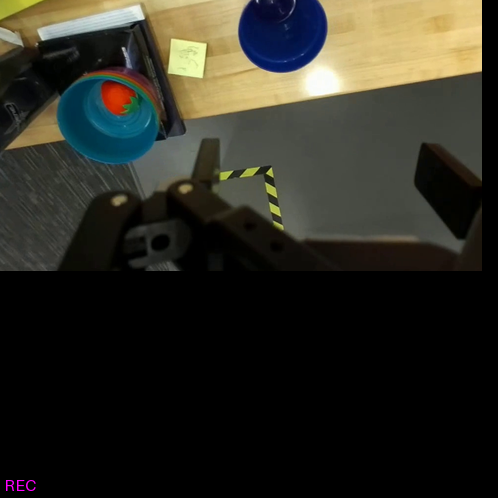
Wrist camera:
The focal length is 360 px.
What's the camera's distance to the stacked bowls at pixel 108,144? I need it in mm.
480 millimeters
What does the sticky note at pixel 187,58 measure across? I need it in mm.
52 millimeters
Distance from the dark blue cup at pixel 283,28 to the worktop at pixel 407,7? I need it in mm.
177 millimeters
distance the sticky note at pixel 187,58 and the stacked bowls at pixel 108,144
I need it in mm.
160 millimeters
